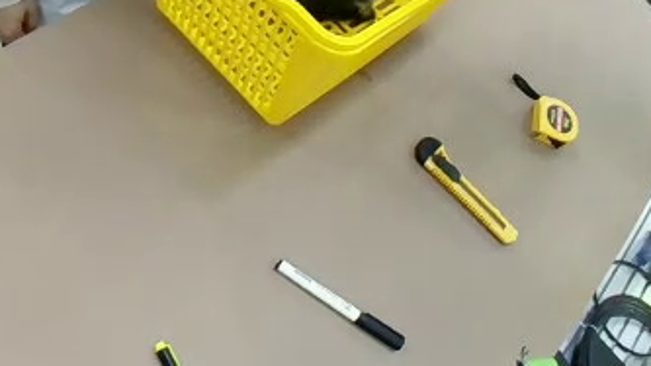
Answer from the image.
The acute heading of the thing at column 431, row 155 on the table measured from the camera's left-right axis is 41°.
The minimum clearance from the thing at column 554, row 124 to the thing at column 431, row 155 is 13 centimetres.
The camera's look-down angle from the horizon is 56°.
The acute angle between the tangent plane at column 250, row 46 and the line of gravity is 8°.
